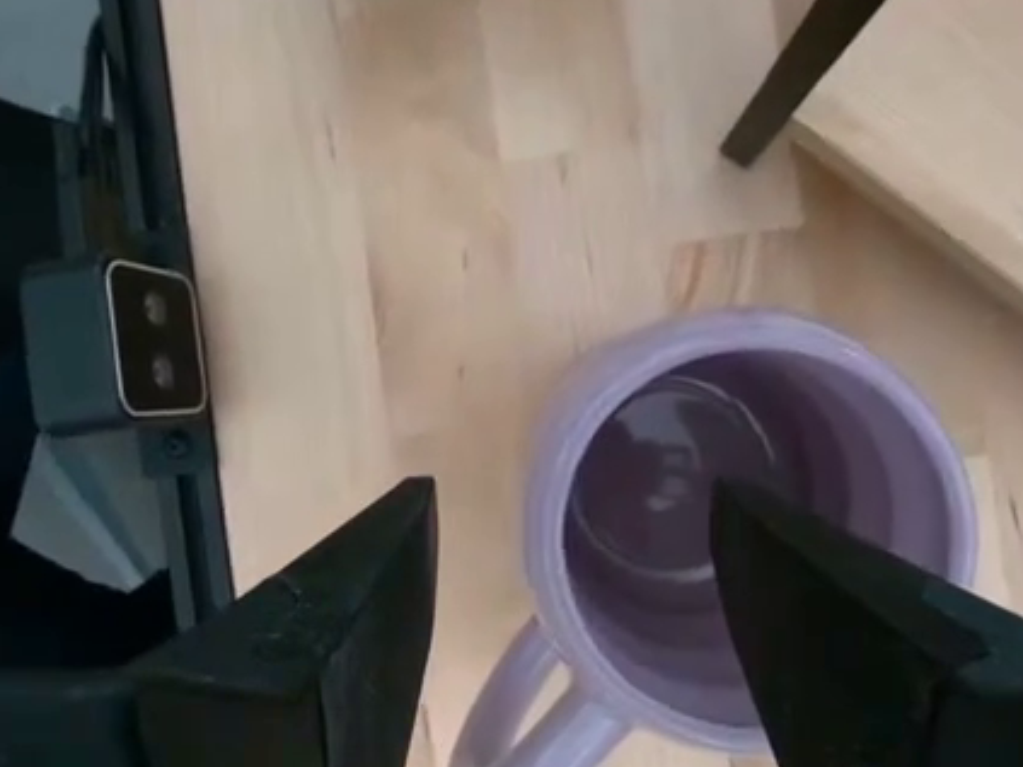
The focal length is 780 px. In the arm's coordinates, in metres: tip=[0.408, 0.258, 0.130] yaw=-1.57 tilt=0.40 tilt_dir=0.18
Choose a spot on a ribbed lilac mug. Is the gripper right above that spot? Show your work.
Ribbed lilac mug: pixel (661, 475)
Going straight down, the gripper lands at: (581, 480)
Offset right in the image ~ 0.026 m
Offset up in the image ~ -0.009 m
Image right, in the arm's axes = (cos(yaw), sin(yaw)) = (cos(-1.57), sin(-1.57)) = (0.001, -1.000)
Image up, in the arm's axes = (-sin(yaw), cos(yaw)) = (1.000, 0.001)
Move = offset right * image right + offset up * image up = 0.026 * (0.001, -1.000) + (-0.009) * (1.000, 0.001) = (-0.009, -0.026) m
New position = tip + move = (0.408, 0.258) + (-0.009, -0.026) = (0.399, 0.232) m
Distance to move = sqrt((-0.009)**2 + (-0.026)**2) = 0.028 m
Lined up (within 0.02 m)? 0.028 >= 0.02, so no
